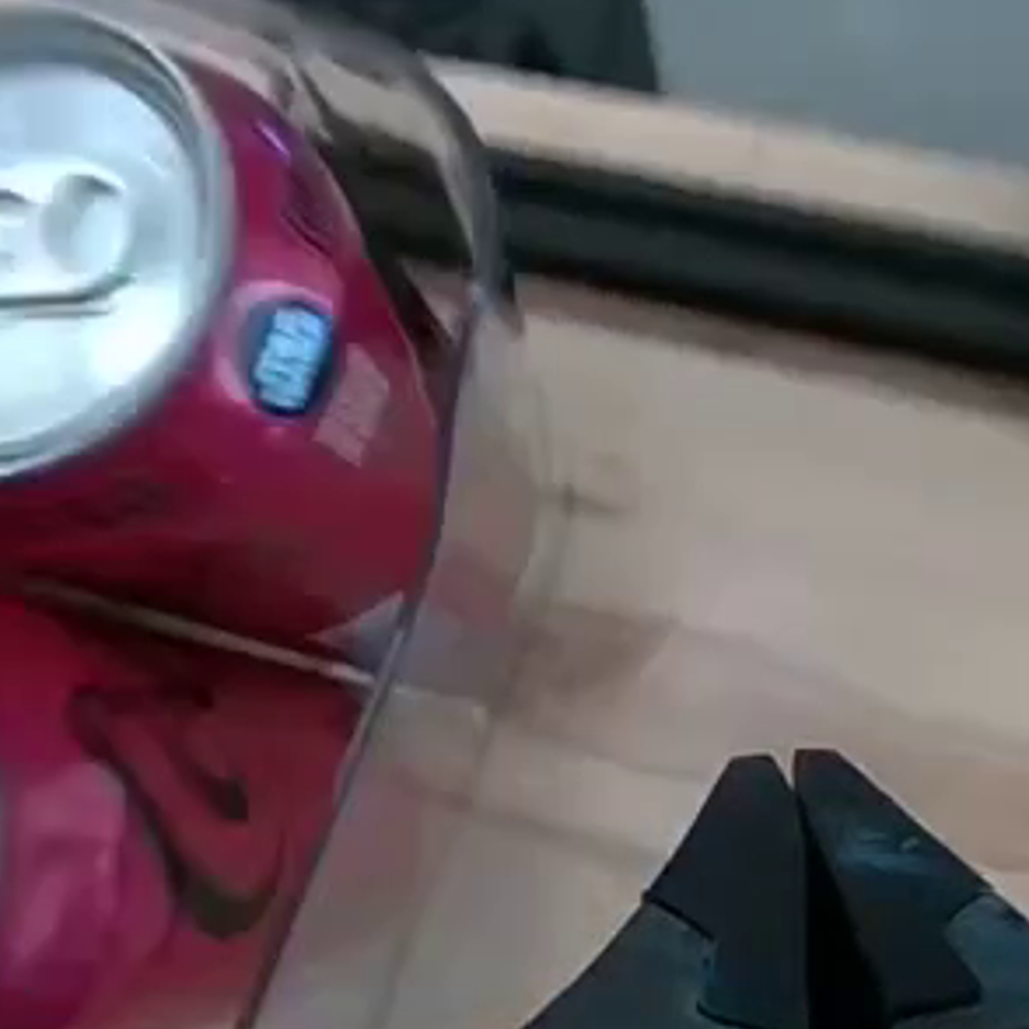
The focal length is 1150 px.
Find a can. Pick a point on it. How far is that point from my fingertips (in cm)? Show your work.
Where the fingertips would meet: at (767, 806), depth ≈ 10.9 cm
Can: at (68, 313), depth ≈ 14.2 cm
Forward = object depth − fingertip depth = 14.2 − 10.9 = 3.3 cm
Right of the fingertips ≈ -8.4 cm
Down from the fingertips ≈ -5.6 cm
Distance = √(forward² + right² + down²) = √(3.3² + (-8.4)² + (-5.6)²) = 10.6 cm
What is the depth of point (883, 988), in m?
0.066
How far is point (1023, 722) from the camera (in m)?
0.220
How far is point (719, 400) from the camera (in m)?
0.239
